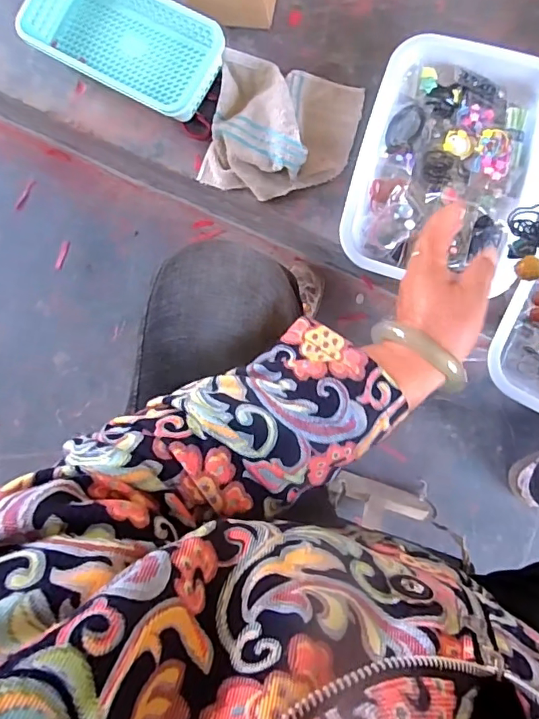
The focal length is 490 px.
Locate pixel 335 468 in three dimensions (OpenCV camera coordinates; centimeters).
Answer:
(4.6, 7.4, 34.1)

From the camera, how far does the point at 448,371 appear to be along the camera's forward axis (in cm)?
33.2

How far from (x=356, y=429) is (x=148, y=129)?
0.539m

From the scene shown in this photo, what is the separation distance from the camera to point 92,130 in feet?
2.199

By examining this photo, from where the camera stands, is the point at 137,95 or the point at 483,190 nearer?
the point at 483,190

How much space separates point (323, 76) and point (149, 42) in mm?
240

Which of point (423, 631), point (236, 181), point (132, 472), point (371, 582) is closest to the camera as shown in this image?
point (423, 631)

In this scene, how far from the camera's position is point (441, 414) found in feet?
2.619

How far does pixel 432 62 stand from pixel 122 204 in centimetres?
54.6

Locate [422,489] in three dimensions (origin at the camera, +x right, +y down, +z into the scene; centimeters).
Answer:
(25.1, 21.1, 80.2)

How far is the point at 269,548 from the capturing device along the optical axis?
0.262 m

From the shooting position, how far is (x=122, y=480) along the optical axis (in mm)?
280

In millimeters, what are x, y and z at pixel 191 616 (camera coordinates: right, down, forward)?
(-33, 109, 217)

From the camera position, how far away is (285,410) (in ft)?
1.047

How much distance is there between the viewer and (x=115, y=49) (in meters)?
0.659

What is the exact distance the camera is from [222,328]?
0.357 meters

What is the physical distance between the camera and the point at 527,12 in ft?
1.951

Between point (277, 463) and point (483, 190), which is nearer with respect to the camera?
point (277, 463)

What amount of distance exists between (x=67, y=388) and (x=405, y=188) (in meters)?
0.666

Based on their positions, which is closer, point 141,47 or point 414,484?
point 141,47

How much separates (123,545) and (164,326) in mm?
166

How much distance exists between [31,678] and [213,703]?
0.224ft

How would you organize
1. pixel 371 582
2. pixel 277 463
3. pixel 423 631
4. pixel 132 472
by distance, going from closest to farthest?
pixel 423 631 → pixel 371 582 → pixel 132 472 → pixel 277 463
